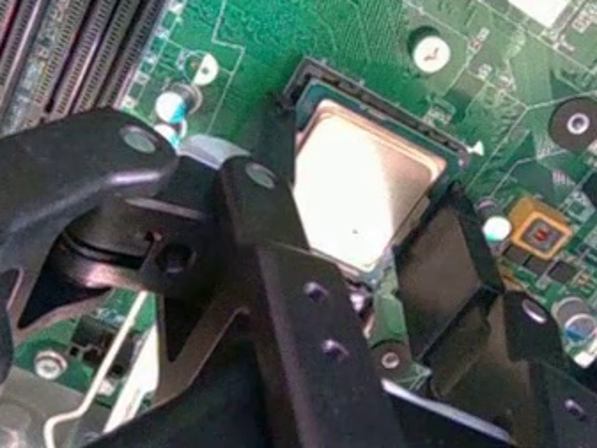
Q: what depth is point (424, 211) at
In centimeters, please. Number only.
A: 15.4
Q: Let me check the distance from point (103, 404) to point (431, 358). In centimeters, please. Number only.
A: 9.1
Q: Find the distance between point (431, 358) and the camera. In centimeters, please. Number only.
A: 12.9
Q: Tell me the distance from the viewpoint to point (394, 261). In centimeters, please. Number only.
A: 16.2
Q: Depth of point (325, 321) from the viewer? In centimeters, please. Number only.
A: 8.3
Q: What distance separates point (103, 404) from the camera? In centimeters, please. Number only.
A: 17.8
